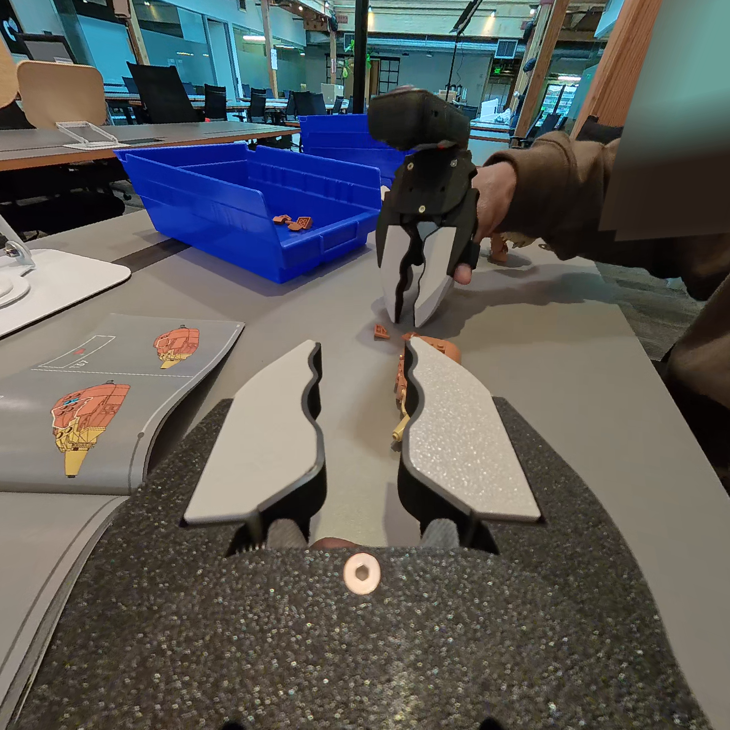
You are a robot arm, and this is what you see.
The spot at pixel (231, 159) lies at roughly 0.523 m from the camera.
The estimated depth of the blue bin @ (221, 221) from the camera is 0.356 m.
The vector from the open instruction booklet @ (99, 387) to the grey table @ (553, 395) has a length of 0.336 m.
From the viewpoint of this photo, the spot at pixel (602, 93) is 1.196 m away.
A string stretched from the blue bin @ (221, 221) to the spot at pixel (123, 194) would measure 3.664 m.
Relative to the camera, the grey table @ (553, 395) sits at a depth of 0.255 m.
